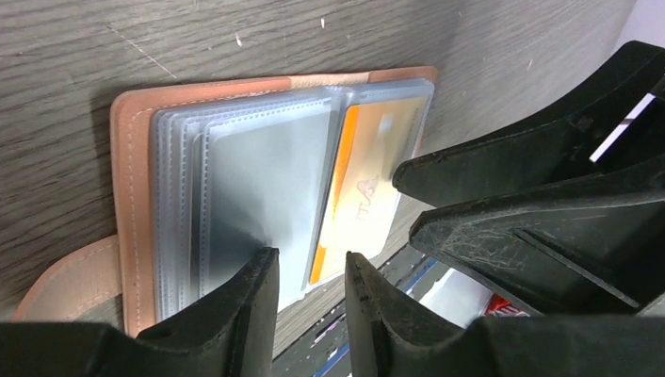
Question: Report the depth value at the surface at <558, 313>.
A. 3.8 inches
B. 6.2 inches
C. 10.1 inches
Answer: B. 6.2 inches

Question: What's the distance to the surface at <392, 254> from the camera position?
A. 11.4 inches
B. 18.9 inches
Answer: A. 11.4 inches

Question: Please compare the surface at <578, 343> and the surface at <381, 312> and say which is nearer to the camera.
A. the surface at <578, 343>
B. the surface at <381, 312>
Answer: A. the surface at <578, 343>

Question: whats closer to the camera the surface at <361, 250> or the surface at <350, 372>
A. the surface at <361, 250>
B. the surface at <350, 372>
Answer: A. the surface at <361, 250>

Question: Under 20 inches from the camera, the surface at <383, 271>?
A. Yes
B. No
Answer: A. Yes

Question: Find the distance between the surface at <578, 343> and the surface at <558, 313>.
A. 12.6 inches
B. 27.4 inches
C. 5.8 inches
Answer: C. 5.8 inches

